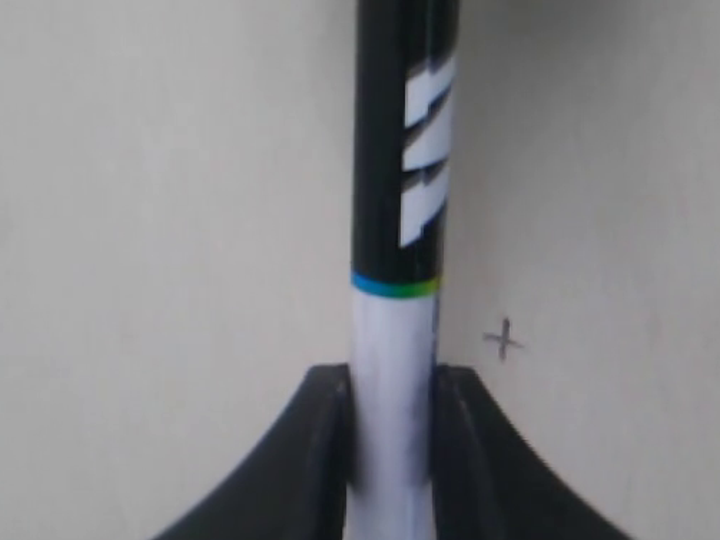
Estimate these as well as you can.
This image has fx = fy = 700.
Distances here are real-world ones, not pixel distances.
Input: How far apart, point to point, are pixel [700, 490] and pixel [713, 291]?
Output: about 47 millimetres
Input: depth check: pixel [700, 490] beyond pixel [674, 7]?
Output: yes
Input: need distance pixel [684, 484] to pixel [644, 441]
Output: about 14 millimetres
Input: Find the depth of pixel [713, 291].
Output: about 135 millimetres
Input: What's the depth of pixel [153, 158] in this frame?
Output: about 140 millimetres
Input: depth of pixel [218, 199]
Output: about 142 millimetres
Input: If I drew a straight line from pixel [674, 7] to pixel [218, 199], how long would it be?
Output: about 91 millimetres
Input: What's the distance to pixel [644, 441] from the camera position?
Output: about 150 millimetres
